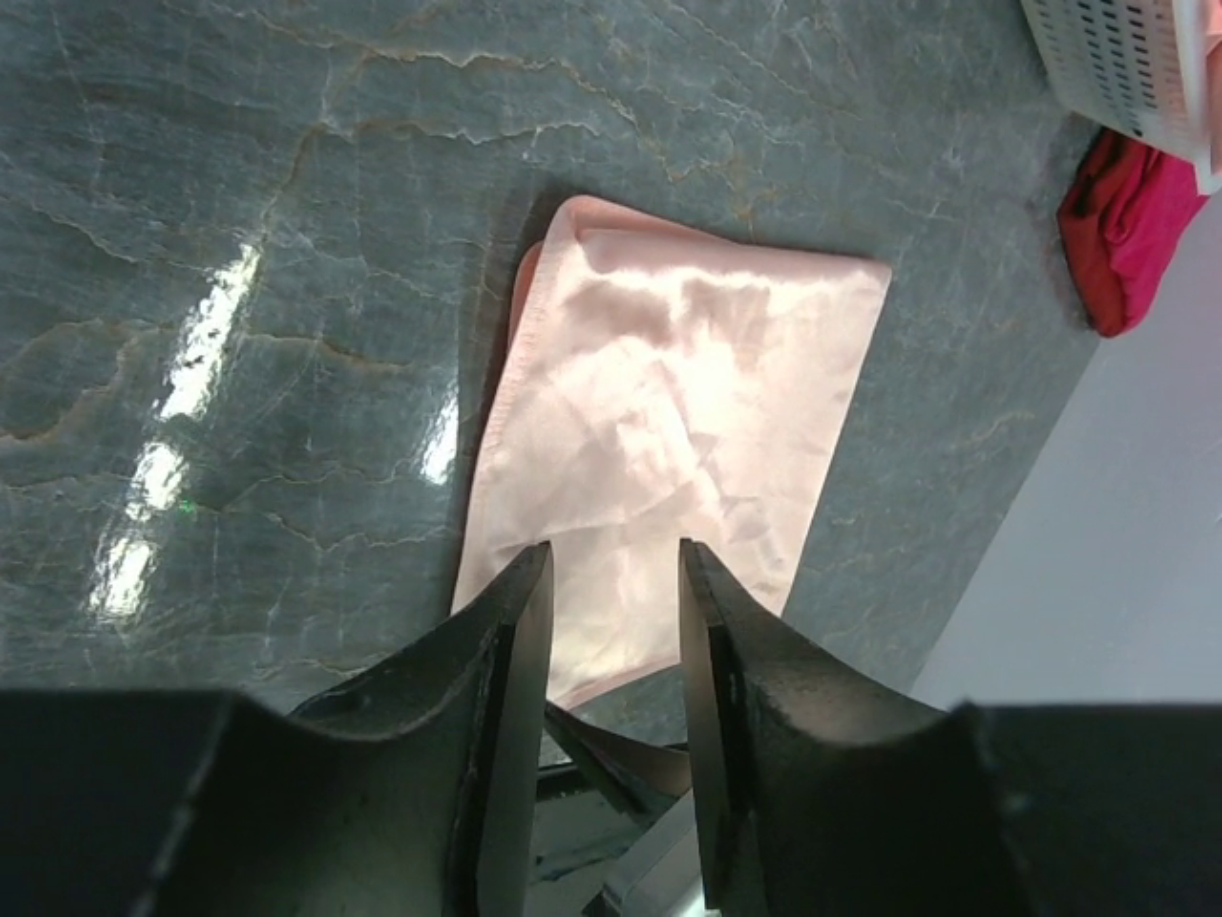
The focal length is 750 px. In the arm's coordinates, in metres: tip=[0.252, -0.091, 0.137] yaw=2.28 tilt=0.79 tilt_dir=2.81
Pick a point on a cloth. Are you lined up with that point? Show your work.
Cloth: pixel (684, 362)
Where the gripper would land if it went straight down: (343, 367)
Offset right in the picture ≈ 0.153 m
Offset up in the picture ≈ -0.039 m
Picture right, in the arm's axes = (cos(yaw), sin(yaw)) = (cos(2.28), sin(2.28)) = (-0.651, 0.759)
Picture up, in the arm's axes = (-sin(yaw), cos(yaw)) = (-0.759, -0.651)
Move = offset right × picture right + offset up × picture up = 0.153 × (-0.651, 0.759) + (-0.039) × (-0.759, -0.651) = (-0.070, 0.142) m
Goal = tip + move = (0.252, -0.091) + (-0.070, 0.142) = (0.182, 0.051) m
Distance to move = √((-0.070)² + 0.142²) = 0.158 m
Lined up (within 0.02 m)? 0.158 ≥ 0.02, so no
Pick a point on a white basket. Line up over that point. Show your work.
White basket: pixel (1121, 58)
Where the gripper would land if it went straight down: (343, 367)
Offset right in the picture ≈ 0.395 m
Offset up in the picture ≈ 0.083 m
Picture right, in the arm's axes = (cos(yaw), sin(yaw)) = (cos(2.28), sin(2.28)) = (-0.651, 0.759)
Picture up, in the arm's axes = (-sin(yaw), cos(yaw)) = (-0.759, -0.651)
Move = offset right × picture right + offset up × picture up = 0.395 × (-0.651, 0.759) + 0.083 × (-0.759, -0.651) = (-0.320, 0.246) m
Goal = tip + move = (0.252, -0.091) + (-0.320, 0.246) = (-0.068, 0.155) m
Distance to move = √((-0.320)² + 0.246²) = 0.404 m
Lined up already (within 0.02 m)? 0.404 ≥ 0.02, so no
